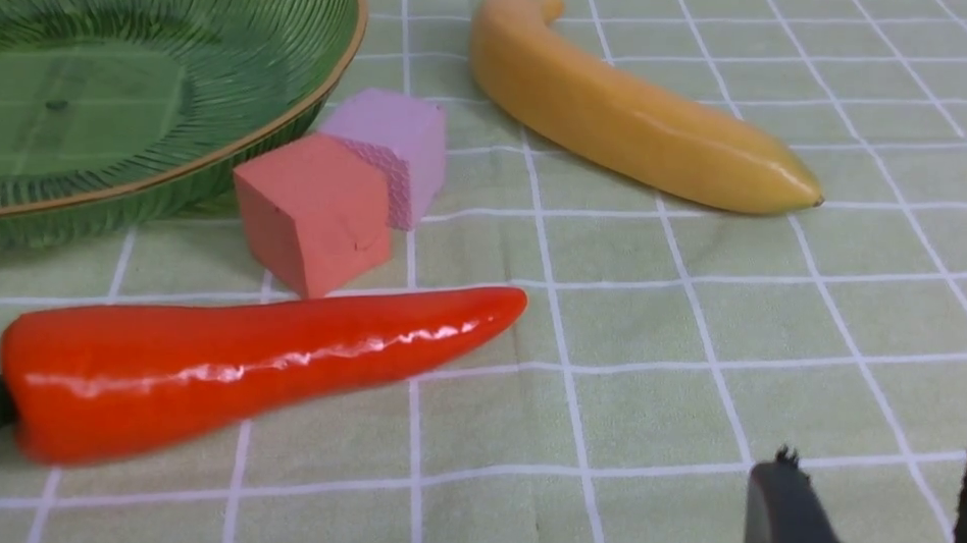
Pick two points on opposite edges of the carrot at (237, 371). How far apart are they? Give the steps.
Physical span ≈ 12.1 cm
Opposite edges: (9, 391), (468, 351)
Span in pixels = sqrt((468 - 9)^2 + (391 - 351)^2) = 461 px
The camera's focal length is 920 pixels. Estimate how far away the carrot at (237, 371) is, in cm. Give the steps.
Distance = focal length * physical span / span in pixels = 920 * 12.1 / 461 = 24.1 cm
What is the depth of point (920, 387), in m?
0.281
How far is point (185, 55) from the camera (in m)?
0.409
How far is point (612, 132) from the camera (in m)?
0.348
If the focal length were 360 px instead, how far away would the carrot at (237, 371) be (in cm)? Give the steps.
Distance = focal length * physical span / span in pixels = 360 * 12.1 / 461 = 9.4 cm
